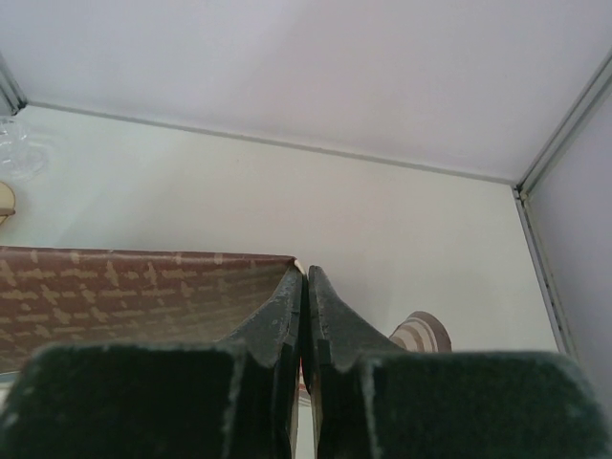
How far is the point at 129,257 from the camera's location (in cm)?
14.9

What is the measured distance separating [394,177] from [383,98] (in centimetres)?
16.2

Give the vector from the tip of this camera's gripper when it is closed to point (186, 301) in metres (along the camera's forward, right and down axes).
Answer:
(0.009, -0.050, 0.014)

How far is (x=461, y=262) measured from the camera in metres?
0.66

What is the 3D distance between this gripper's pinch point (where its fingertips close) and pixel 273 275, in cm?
1.3

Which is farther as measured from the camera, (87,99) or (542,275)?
(87,99)

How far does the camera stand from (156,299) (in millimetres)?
159

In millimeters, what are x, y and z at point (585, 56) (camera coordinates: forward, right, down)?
(631, 472, -295)

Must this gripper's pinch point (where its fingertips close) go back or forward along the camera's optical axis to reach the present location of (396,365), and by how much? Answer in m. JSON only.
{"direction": "back", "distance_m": 0.117}

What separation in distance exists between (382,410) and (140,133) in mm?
900

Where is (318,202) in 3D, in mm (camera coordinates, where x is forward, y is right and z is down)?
(723, 19, -53)

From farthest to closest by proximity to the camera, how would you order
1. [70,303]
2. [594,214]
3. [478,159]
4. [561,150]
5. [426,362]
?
[478,159] > [561,150] > [594,214] > [70,303] > [426,362]

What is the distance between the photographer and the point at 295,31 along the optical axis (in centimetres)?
66.9

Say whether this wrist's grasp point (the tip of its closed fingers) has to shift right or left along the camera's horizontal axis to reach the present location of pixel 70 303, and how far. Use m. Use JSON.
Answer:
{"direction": "left", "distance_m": 0.104}

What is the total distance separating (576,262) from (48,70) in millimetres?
1116

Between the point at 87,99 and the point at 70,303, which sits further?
the point at 87,99

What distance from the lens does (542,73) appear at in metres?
0.66

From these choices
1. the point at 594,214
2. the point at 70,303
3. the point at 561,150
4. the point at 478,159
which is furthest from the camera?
the point at 478,159

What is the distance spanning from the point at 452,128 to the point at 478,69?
128mm

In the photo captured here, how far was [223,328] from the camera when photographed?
169mm

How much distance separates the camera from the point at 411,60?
2.228 ft

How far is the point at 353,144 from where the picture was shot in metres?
0.84

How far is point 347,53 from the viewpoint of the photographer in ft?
2.25

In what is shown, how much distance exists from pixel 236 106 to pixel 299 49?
193mm

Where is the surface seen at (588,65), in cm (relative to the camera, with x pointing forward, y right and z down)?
(64.1, 48.4, -28.4)

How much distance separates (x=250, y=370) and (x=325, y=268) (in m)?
0.59
